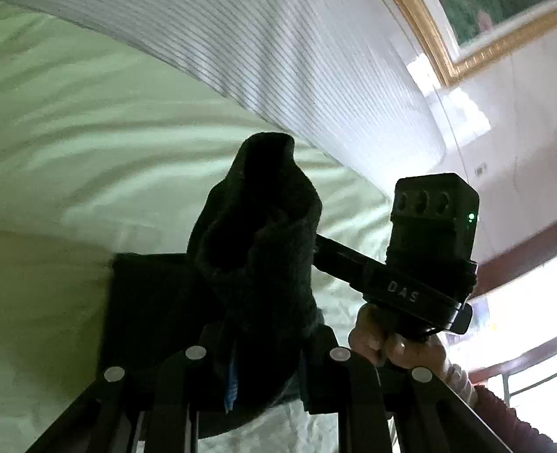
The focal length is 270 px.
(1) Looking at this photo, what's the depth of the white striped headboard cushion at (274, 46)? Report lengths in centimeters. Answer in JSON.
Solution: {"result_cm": 41}
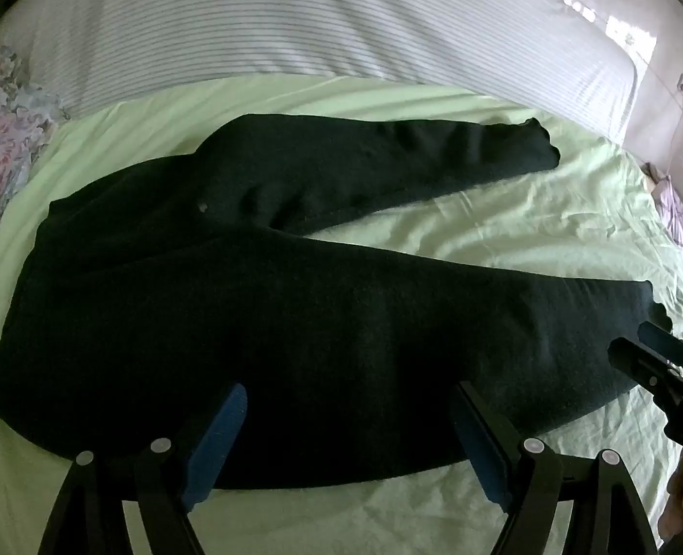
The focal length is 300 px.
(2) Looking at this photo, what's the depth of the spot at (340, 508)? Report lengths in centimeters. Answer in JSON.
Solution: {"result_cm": 14}
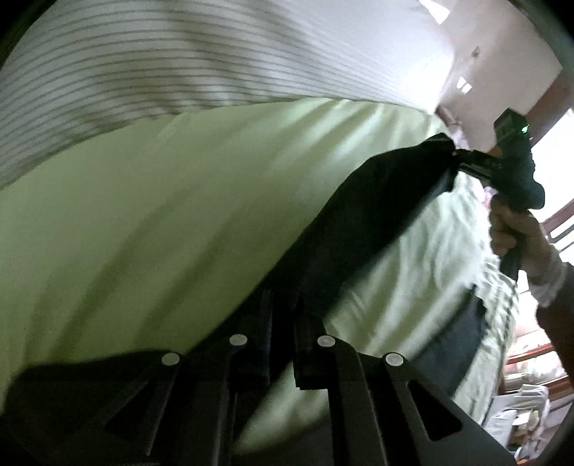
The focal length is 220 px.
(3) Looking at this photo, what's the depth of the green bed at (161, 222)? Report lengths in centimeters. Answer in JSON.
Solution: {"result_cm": 17}
